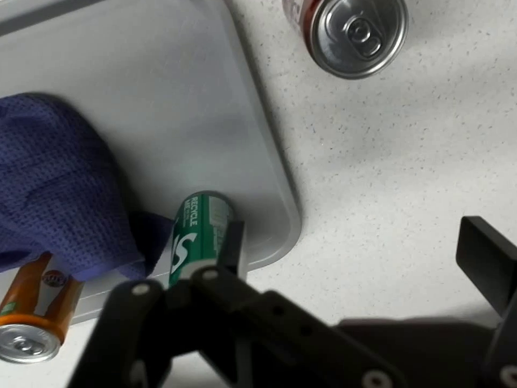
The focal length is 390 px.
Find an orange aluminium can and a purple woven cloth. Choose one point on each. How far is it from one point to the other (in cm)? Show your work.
Orange aluminium can: pixel (29, 324), depth ≈ 30.8 cm
Purple woven cloth: pixel (25, 168), depth ≈ 28.1 cm
Difference across the image ≈ 12.1 cm
Depth difference = 30.8 − 28.1 = 2.7 cm
Straight-line distance = √(difference across the image² + depth difference²) = √(12.1² + 2.7²) = 12.4 cm
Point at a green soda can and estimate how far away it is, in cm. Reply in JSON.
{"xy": [204, 217], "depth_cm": 34.4}
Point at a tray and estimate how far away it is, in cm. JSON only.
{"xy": [137, 58], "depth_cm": 30.2}
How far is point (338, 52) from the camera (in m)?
0.211
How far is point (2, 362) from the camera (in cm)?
48.9
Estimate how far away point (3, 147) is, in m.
0.278
